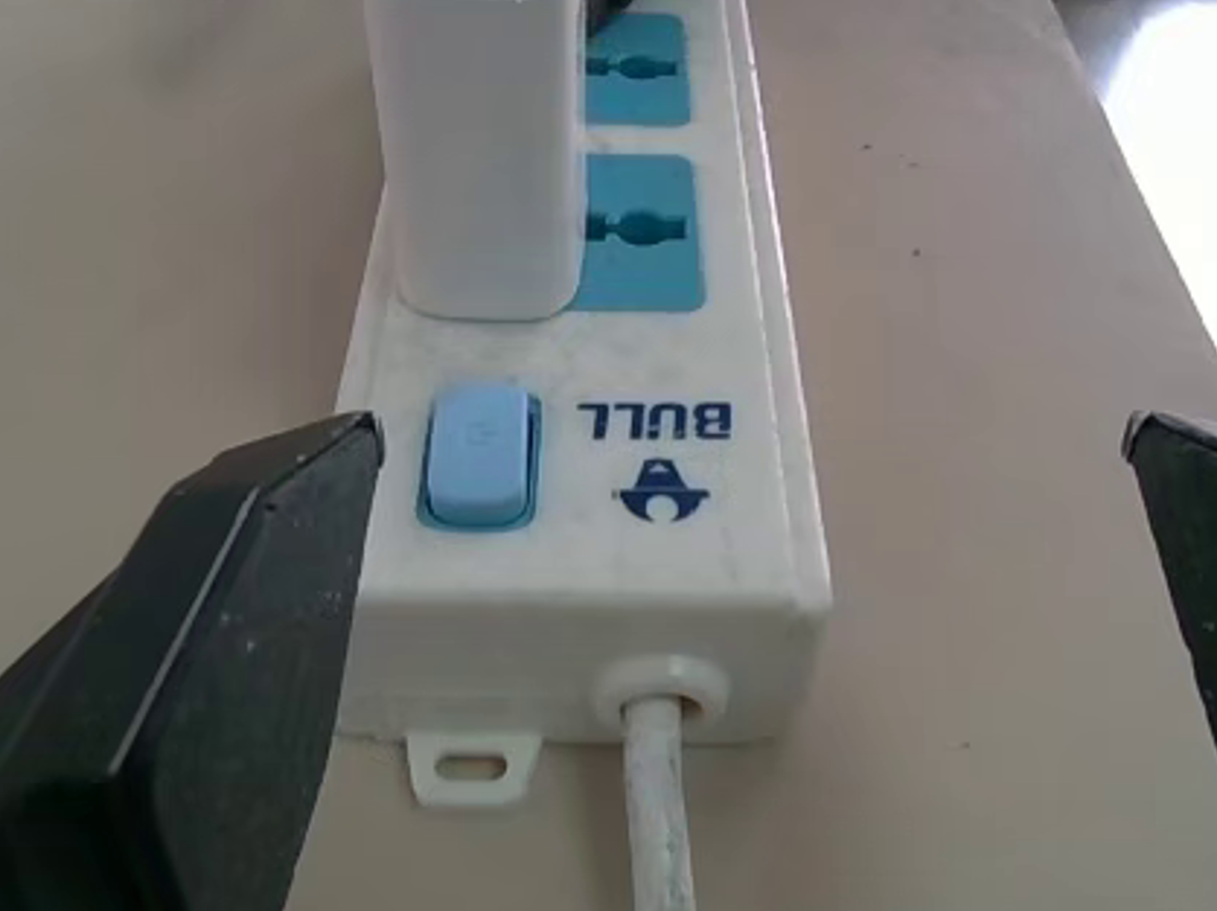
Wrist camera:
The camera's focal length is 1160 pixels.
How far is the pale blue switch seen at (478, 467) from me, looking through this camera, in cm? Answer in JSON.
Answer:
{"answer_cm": 12.8}
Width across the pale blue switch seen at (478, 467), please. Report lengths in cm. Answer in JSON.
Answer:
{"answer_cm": 1.2}
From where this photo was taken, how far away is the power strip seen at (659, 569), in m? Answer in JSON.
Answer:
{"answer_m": 0.124}
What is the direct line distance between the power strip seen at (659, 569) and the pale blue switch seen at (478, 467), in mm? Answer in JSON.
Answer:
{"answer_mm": 23}
